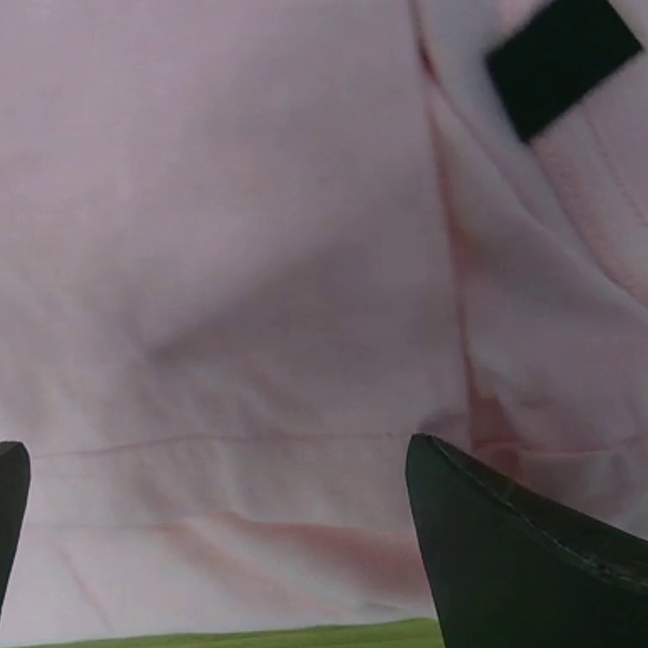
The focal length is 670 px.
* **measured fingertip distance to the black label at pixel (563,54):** 4 inches
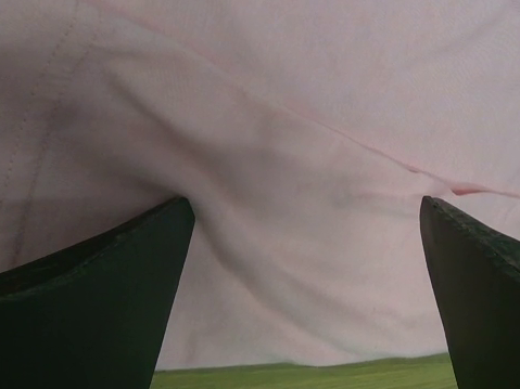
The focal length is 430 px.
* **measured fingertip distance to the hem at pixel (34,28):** 4 inches
